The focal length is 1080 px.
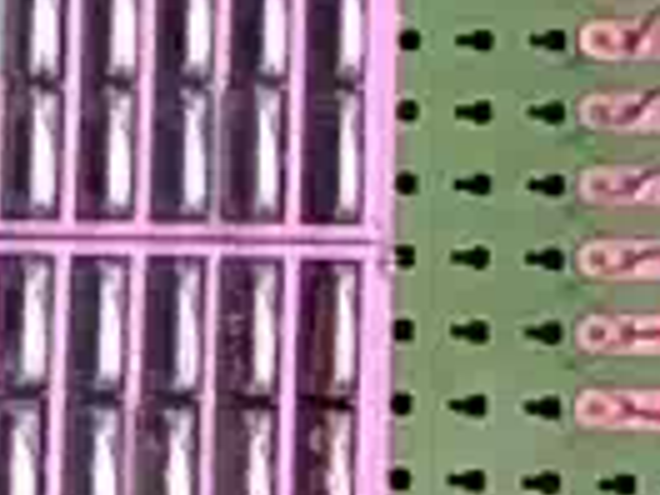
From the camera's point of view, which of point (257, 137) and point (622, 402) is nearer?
point (257, 137)

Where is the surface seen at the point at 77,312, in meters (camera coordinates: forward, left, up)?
(0.599, 0.137, -0.036)

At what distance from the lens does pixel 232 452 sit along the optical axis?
58.2cm

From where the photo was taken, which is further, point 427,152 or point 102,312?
point 427,152

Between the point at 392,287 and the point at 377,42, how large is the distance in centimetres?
17.3

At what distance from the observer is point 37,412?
59.4 centimetres

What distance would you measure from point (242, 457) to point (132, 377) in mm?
74

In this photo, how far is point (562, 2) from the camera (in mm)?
738

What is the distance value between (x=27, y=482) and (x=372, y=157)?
0.842 feet

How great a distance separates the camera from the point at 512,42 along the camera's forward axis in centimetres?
74.0

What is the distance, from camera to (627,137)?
72.4 centimetres

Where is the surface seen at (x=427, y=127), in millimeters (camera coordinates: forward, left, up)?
(742, -68, 82)

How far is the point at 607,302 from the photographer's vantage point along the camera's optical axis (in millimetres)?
714

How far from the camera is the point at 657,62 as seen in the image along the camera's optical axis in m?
0.73

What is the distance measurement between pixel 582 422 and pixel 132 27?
378 millimetres

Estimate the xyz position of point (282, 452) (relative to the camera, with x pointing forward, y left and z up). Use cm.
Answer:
(57.8, 2.5, -11.0)

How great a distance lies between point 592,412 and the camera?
70.8cm

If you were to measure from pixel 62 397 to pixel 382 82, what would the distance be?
0.853 ft

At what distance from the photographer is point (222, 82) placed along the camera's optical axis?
604 millimetres

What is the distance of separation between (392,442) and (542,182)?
0.686ft
